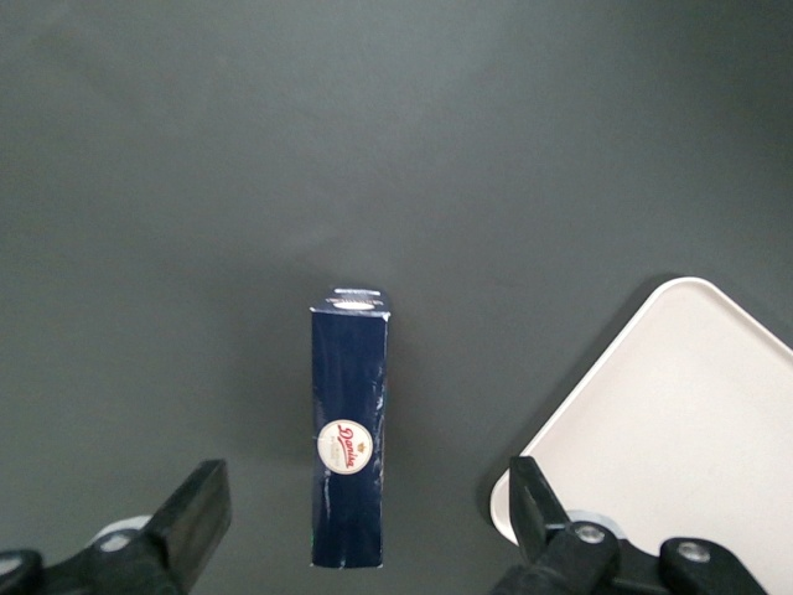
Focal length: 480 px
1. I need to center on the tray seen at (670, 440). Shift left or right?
right
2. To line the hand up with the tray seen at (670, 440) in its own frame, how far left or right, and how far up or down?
right by 235 millimeters; down by 96 millimeters
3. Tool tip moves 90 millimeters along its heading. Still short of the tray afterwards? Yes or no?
yes
